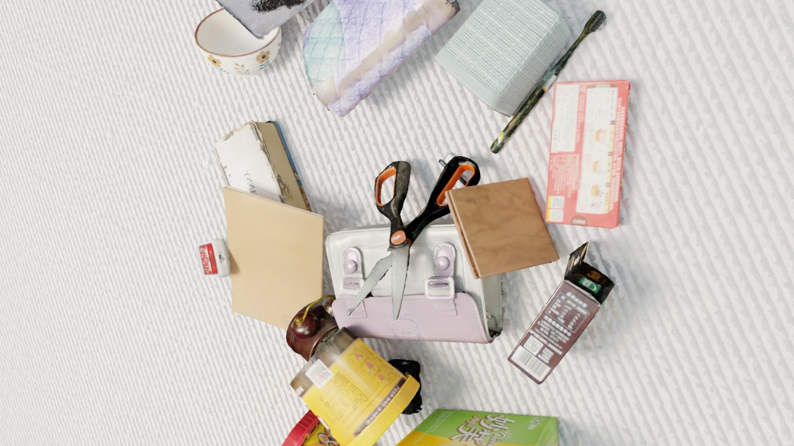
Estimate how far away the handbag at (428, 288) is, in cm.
68.4
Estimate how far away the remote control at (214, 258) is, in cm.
83.9
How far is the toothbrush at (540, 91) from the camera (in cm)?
62.5
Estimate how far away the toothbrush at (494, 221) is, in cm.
66.5
